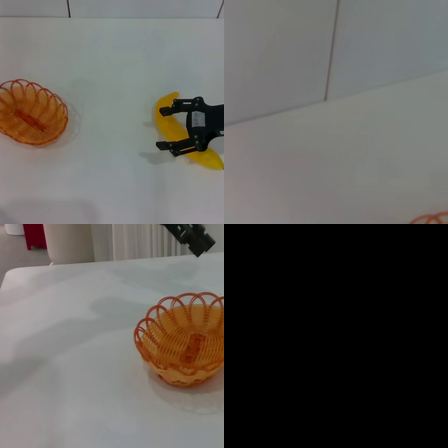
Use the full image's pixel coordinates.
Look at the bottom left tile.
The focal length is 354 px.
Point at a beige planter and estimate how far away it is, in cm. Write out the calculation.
Pixel: (69, 228)
Endpoints: (45, 236), (91, 231)
Size in the image = √((91 − 45)² + (236 − 231)²) = 46 px
Real size ≈ 28.0 cm
Depth = focal length × real size / size in the image = 354 × 28.0 / 46 = 215.5 cm
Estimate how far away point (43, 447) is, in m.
0.32
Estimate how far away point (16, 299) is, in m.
0.58
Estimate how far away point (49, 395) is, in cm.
38.0
